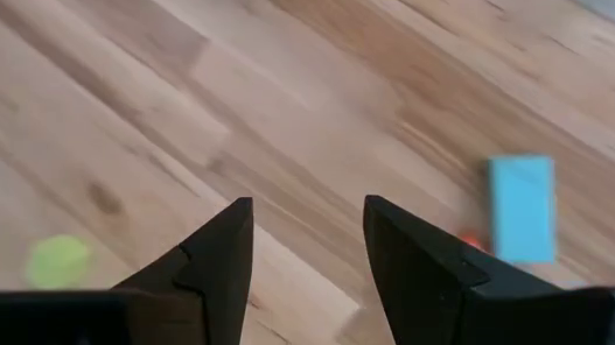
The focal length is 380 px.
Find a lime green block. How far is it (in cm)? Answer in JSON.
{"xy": [58, 260], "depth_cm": 31.8}
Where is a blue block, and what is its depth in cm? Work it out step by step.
Location: (521, 174)
Endpoints: (521, 155), (524, 262)
Size in pixels = √((524 - 521)² + (262 - 155)²) = 107 px
Real size ≈ 6.2 cm
Distance from the camera = focal length × real size / size in pixels = 380 × 6.2 / 107 = 22.0 cm
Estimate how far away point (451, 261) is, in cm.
6.6
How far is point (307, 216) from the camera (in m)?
0.26
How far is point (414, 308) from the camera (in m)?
0.07
